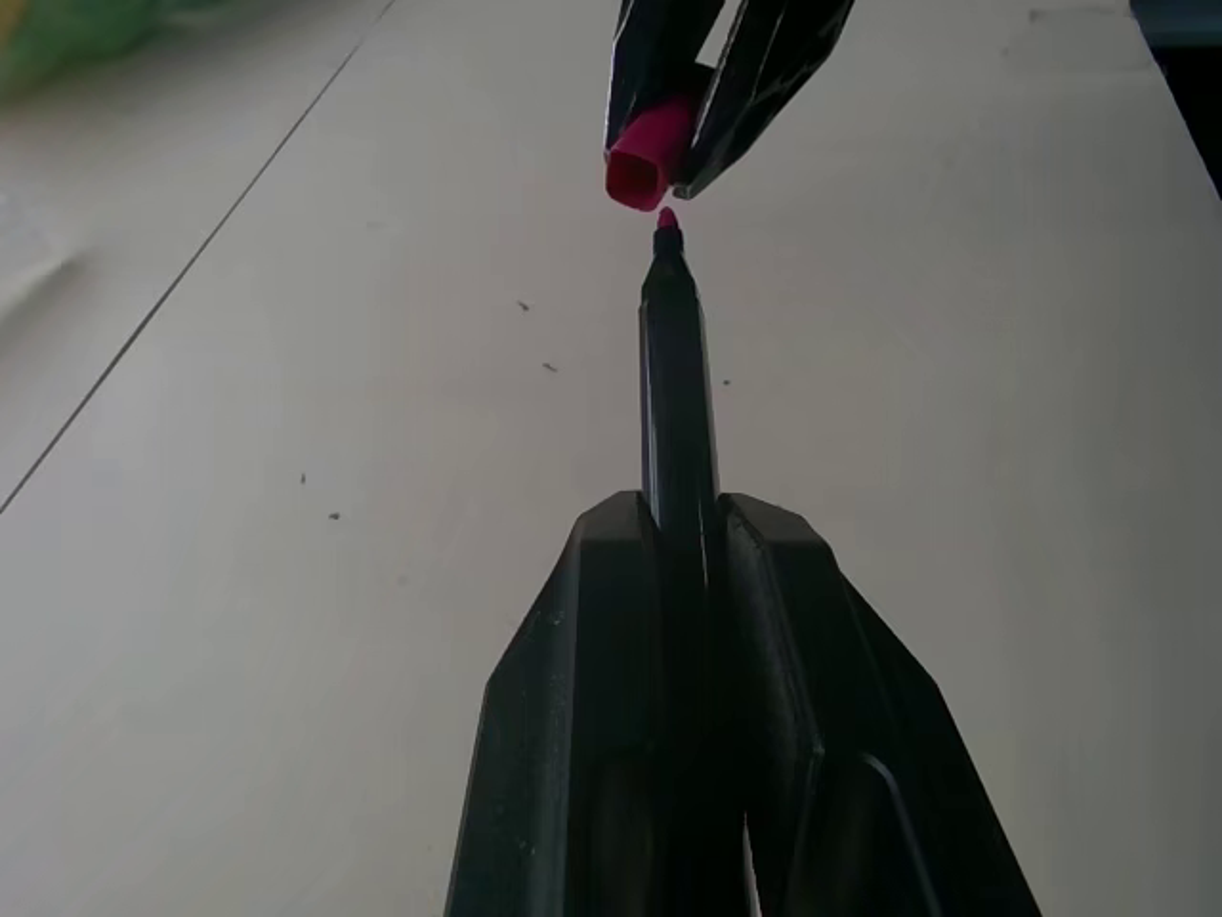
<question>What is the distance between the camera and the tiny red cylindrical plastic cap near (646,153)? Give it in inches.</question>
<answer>4.4in</answer>
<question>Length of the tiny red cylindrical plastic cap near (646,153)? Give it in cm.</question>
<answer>1.9cm</answer>
